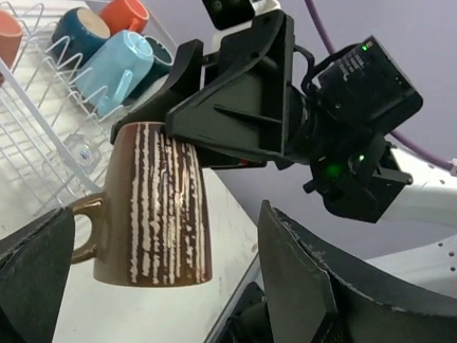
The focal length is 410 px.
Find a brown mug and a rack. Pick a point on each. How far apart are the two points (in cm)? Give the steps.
Brown mug: at (148, 215), depth ≈ 20.7 cm
Rack: at (66, 152), depth ≈ 41.2 cm
Difference across the image ≈ 10.7 cm
Depth difference = 41.2 - 20.7 = 20.5 cm
Total distance = sqrt(difference across the image^2 + depth difference^2) = sqrt(10.7^2 + 20.5^2) = 23.1 cm
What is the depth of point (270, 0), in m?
0.317
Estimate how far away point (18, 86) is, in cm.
42.0
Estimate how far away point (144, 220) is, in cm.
20.6
